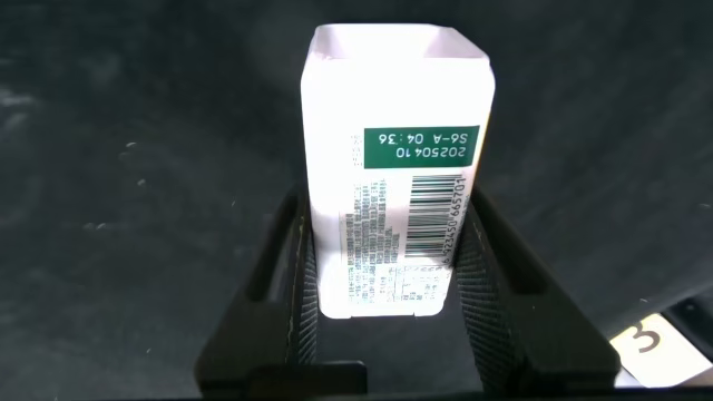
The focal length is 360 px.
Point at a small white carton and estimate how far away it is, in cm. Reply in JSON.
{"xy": [396, 166], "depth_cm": 8.7}
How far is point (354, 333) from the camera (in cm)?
19.3
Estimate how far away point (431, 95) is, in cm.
7.8
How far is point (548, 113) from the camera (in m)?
0.13
